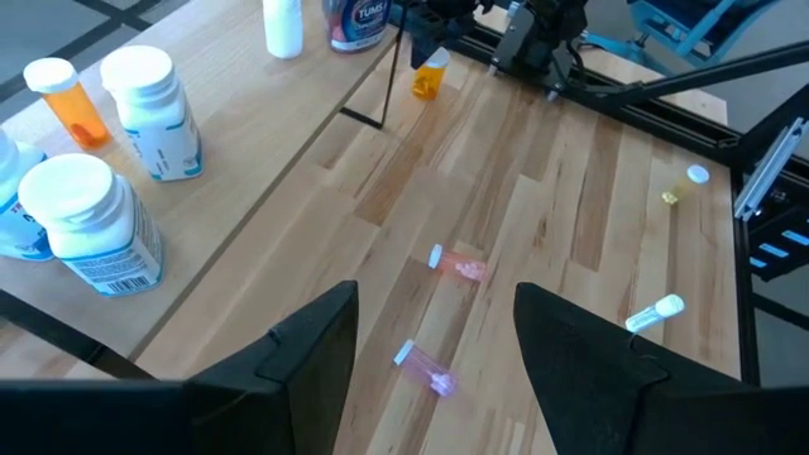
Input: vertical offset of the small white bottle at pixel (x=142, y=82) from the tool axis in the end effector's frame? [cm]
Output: Go 5.6 cm up.
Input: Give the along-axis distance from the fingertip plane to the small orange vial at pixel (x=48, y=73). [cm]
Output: Still 18.1 cm.
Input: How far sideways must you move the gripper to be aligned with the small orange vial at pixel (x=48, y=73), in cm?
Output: Estimate: 24.0 cm left.
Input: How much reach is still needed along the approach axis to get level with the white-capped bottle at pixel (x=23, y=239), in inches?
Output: 4.9 in along the approach axis.
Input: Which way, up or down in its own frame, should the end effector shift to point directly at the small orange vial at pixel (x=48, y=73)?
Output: It's up in the gripper's frame.
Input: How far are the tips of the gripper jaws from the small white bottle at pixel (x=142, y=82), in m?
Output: Close to 0.240 m.
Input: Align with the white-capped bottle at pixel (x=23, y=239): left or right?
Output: left
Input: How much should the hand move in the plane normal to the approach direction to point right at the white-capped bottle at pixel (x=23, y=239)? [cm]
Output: It's 23.7 cm left and 3.1 cm down.
